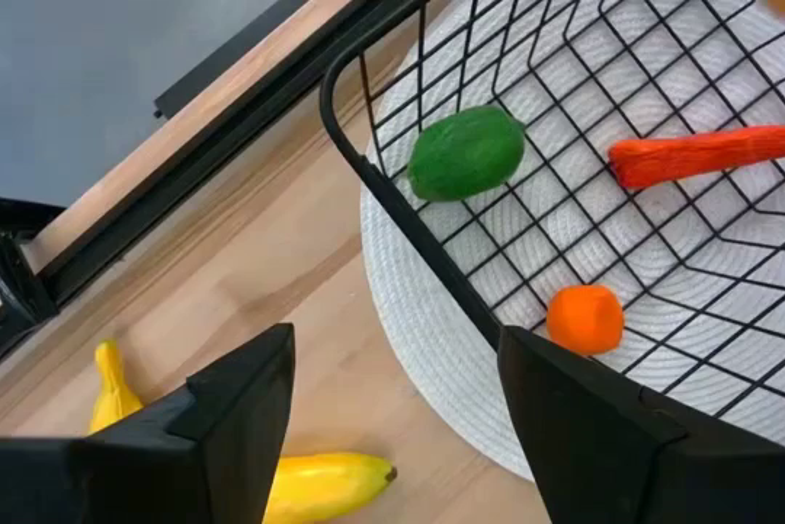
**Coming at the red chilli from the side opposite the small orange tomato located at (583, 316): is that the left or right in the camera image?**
Right

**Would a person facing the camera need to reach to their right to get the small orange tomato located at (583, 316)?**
No

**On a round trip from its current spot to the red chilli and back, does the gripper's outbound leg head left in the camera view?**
No

